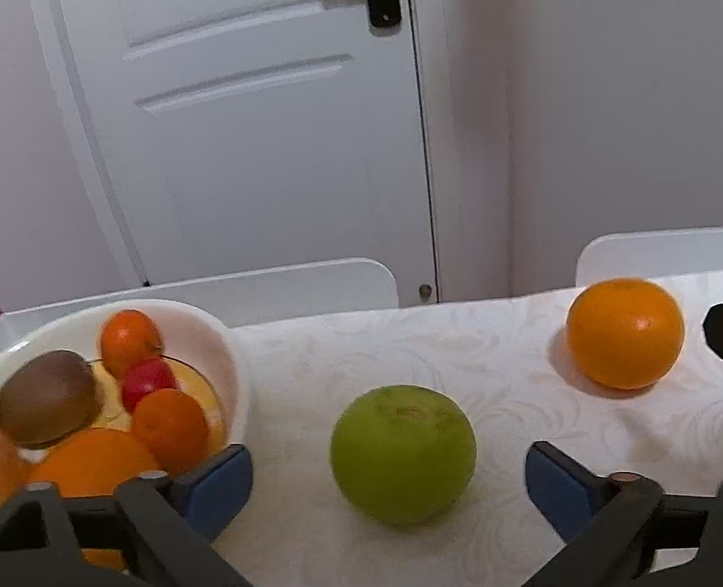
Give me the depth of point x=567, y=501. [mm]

109

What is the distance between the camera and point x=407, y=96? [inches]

41

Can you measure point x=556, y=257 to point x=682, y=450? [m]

0.75

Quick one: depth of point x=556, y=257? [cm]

89

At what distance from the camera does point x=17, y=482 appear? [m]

0.16

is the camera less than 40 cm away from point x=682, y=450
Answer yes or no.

yes

